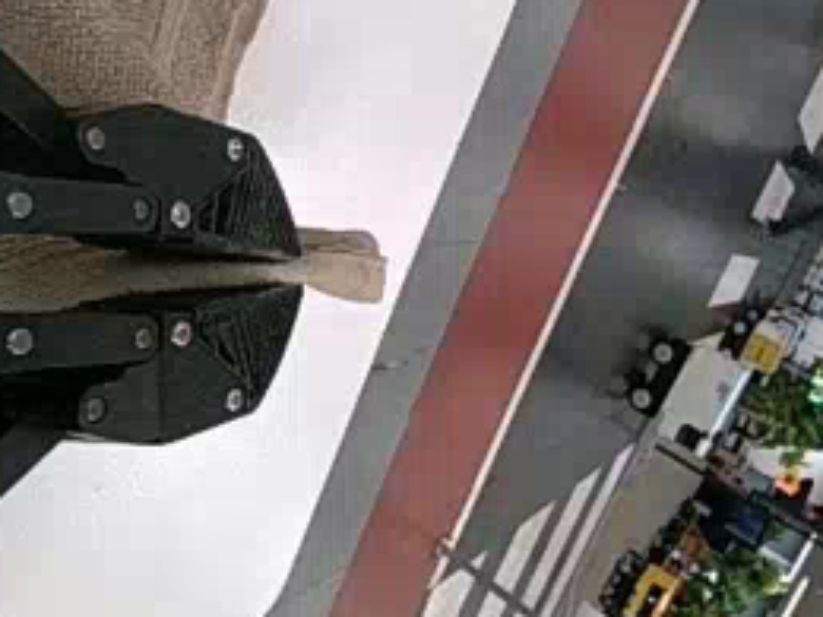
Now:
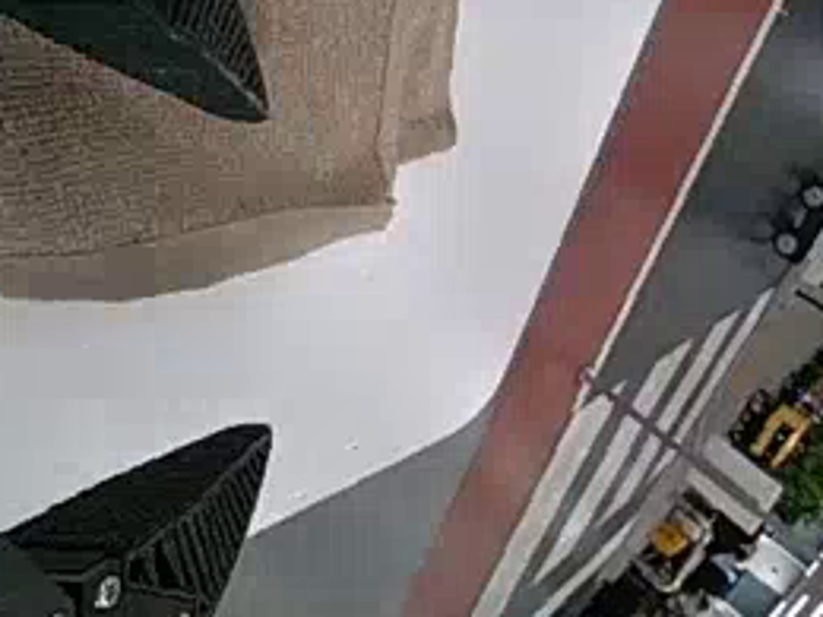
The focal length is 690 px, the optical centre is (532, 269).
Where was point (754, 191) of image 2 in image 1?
[607, 352]
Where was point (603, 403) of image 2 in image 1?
[462, 578]
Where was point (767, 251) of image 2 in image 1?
[624, 407]
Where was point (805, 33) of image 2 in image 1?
[644, 202]
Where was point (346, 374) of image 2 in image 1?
[66, 600]
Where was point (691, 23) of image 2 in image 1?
[536, 195]
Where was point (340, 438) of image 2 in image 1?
out of view
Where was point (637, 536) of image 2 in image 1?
out of view
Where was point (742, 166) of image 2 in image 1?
[593, 325]
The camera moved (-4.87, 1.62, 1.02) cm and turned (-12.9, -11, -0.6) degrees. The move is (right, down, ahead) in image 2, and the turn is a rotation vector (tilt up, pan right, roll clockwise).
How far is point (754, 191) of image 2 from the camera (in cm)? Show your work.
Same point in image 1: (607, 352)
Lens distortion: small
Without the rotation = (607, 352) rotated by (12.9, 11, 0.6) degrees = (746, 197)
Parallax in x = 746 - 754 = -8 px, too small to triangulate
Depth by eye ~ 403.0 cm
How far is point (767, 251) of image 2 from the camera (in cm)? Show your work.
Same point in image 1: (624, 407)
Lens distortion: small
Without the rotation = (624, 407) rotated by (12.9, 11, 0.6) degrees = (761, 254)
Parallax in x = 761 - 767 = -6 px, too small to triangulate
Depth by eye ~ 523.5 cm
